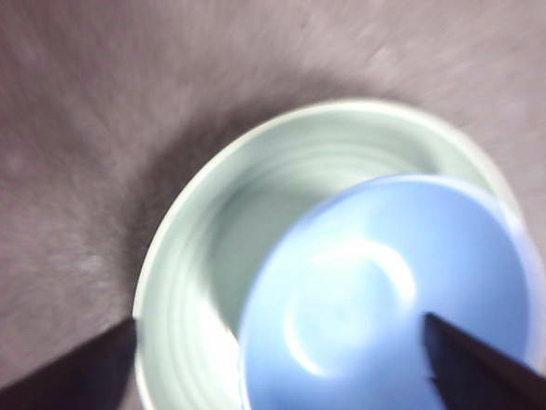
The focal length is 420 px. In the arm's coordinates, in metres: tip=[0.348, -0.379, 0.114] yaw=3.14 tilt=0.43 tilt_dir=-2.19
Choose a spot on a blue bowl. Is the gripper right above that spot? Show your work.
Blue bowl: at (400, 247)
Going straight down, the gripper lands at: (240, 285)
Gap right in the image ≈ 0.083 m
Gap up in the image ≈ 0.016 m
Image right, in the arm's axes = (cos(yaw), sin(yaw)) = (cos(3.14), sin(3.14)) = (-1.000, 0.002)
Image up, in the arm's axes = (-sin(yaw), cos(yaw)) = (-0.002, -1.000)
Move = gap right × image right + gap up × image up = 0.083 × (-1.000, 0.002) + 0.016 × (-0.002, -1.000) = (-0.083, -0.016) m
New position = tip + move = (0.348, -0.379) + (-0.083, -0.016) = (0.265, -0.395) m
Length of the move = √((-0.083)² + (-0.016)²) = 0.085 m
Lined up (within 0.02 m)? 0.085 ≥ 0.02, so no
